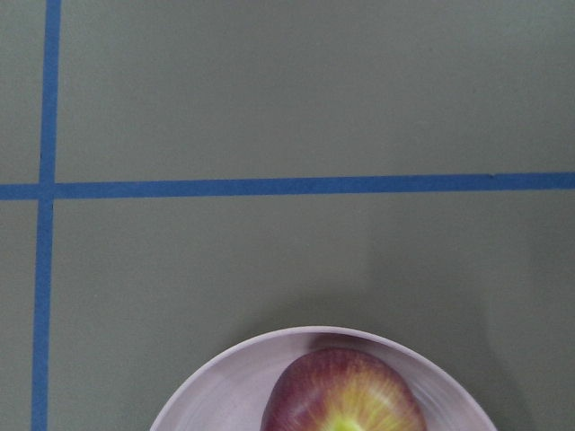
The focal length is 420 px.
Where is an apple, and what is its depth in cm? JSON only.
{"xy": [334, 388], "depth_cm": 17.6}
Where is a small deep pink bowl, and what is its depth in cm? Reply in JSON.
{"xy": [225, 395], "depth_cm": 23.4}
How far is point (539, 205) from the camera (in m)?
0.243
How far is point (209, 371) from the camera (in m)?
0.223
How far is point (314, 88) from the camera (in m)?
0.256
